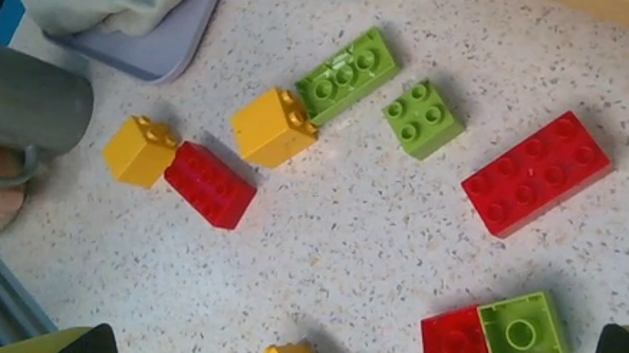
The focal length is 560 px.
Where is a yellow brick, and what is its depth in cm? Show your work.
Location: (138, 154)
Opposite edges: (117, 179), (163, 124)
Span in pixels = √((163 − 117)² + (179 − 124)²) = 72 px
Actual span ≈ 5.1 cm
Distance from the camera = focal length × actual span / span in pixels = 560 × 5.1 / 72 = 39.7 cm
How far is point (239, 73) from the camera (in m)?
0.404
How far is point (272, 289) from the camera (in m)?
0.347
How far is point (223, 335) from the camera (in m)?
0.358
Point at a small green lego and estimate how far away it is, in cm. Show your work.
Location: (420, 118)
Opposite edges: (402, 96), (440, 145)
Span in pixels = √((440 − 402)² + (145 − 96)²) = 62 px
Actual span ≈ 3.4 cm
Distance from the camera = focal length × actual span / span in pixels = 560 × 3.4 / 62 = 30.7 cm
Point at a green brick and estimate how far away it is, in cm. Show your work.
Location: (365, 65)
Opposite edges: (306, 107), (389, 47)
Span in pixels = √((389 − 306)² + (107 − 47)²) = 102 px
Actual span ≈ 6.4 cm
Distance from the camera = focal length × actual span / span in pixels = 560 × 6.4 / 102 = 35.1 cm
